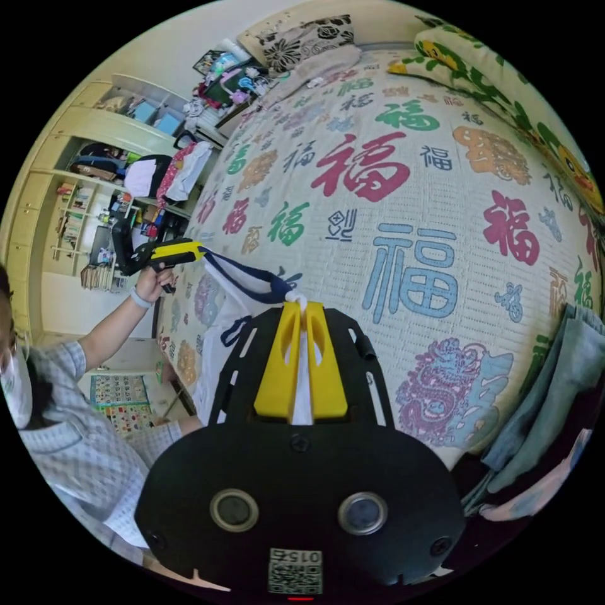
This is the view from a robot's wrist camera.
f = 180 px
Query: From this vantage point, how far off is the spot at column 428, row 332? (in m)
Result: 0.21
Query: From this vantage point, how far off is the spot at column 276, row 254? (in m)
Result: 0.37
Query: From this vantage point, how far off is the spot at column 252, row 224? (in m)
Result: 0.43
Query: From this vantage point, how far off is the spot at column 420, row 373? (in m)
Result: 0.21
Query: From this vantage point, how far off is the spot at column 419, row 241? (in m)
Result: 0.22
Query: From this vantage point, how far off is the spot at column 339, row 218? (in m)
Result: 0.29
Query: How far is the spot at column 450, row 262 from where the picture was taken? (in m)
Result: 0.20
